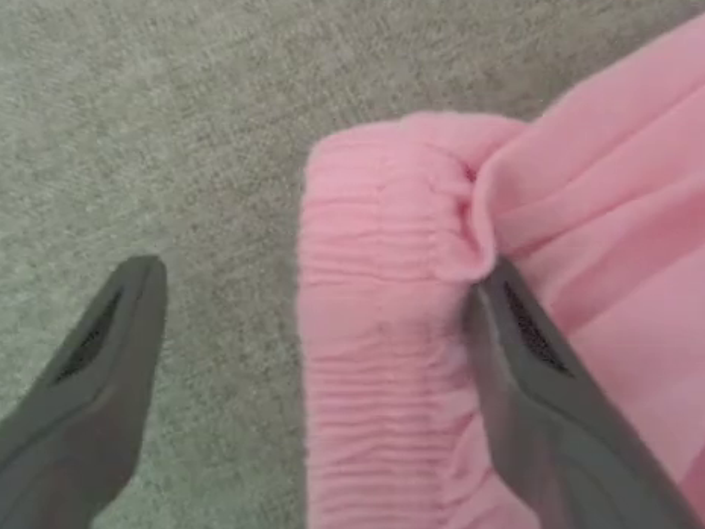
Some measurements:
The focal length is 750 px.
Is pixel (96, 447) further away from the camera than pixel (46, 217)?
no
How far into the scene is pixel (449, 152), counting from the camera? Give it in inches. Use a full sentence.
Measured from the camera, pixel (449, 152) is 4.3 inches away.
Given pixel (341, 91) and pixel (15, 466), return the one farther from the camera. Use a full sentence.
Of pixel (341, 91) and pixel (15, 466), the one with the larger depth is pixel (341, 91).
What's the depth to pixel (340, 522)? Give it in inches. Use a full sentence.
In this image, the depth of pixel (340, 522) is roughly 4.2 inches.
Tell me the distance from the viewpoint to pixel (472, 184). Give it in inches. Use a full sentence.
The depth of pixel (472, 184) is 4.2 inches.
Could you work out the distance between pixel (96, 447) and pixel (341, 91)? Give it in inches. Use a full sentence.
Pixel (96, 447) and pixel (341, 91) are 2.6 inches apart.
